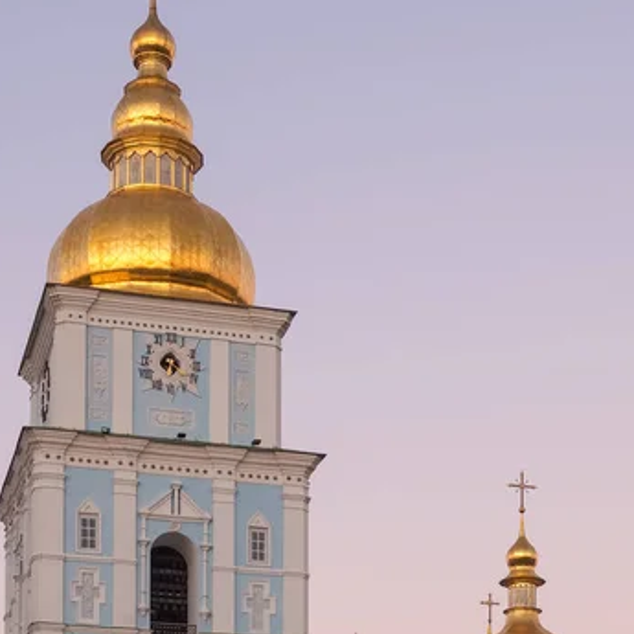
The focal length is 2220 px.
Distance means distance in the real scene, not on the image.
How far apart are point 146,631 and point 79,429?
3.68 metres

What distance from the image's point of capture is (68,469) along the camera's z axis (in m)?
38.3

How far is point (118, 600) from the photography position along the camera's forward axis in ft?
124

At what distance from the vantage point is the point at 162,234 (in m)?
40.6

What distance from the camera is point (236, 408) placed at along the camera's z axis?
39.8 meters

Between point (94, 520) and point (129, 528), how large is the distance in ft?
2.01

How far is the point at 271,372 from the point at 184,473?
101 inches

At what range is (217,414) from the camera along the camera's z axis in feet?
130

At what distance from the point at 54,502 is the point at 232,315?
4847 mm

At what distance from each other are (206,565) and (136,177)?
791cm

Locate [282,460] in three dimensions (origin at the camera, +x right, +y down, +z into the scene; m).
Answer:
(-0.62, 2.55, 39.43)

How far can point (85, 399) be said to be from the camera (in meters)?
38.9

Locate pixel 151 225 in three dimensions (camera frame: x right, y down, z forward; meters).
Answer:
(-3.01, -1.67, 40.58)

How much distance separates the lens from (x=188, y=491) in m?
39.0

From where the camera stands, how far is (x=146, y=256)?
40.4 metres

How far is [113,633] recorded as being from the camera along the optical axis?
37669 mm

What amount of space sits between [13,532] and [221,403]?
16.3 ft

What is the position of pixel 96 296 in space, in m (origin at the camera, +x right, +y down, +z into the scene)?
(-3.89, -0.36, 39.21)
